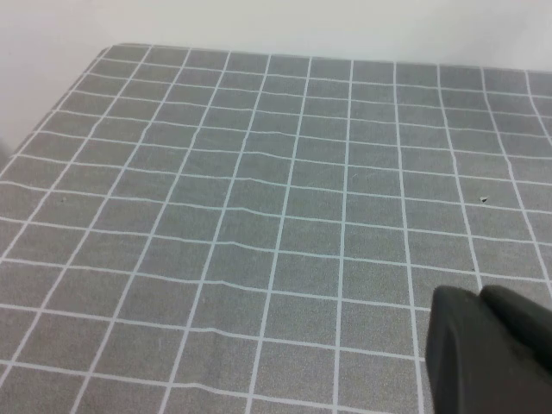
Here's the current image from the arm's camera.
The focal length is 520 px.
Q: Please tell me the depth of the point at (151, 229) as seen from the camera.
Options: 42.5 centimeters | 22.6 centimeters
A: 42.5 centimeters
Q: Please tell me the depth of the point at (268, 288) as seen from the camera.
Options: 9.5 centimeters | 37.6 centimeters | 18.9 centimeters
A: 37.6 centimeters
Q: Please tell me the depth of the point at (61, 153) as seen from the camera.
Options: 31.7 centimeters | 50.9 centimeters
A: 50.9 centimeters
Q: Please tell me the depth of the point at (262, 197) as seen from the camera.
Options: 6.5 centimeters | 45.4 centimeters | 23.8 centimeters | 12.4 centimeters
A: 45.4 centimeters
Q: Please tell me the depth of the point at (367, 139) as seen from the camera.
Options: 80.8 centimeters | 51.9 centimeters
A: 51.9 centimeters
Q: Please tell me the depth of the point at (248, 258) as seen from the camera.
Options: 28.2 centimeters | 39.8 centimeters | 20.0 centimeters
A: 39.8 centimeters
